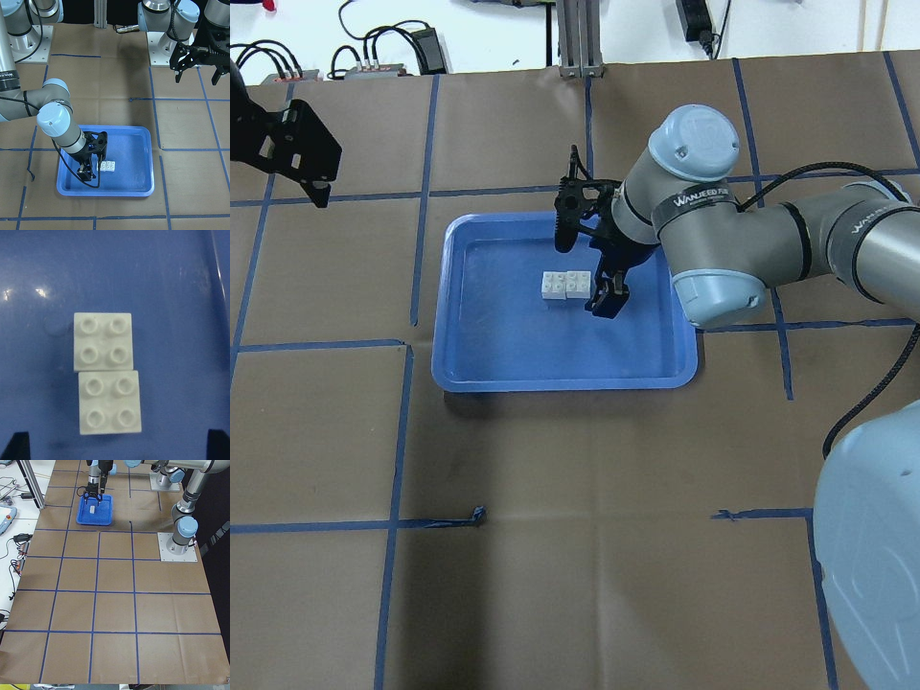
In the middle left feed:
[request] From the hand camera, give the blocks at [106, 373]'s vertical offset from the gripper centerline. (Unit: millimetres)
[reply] up by 37
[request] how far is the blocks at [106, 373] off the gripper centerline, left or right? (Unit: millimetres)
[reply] left by 6
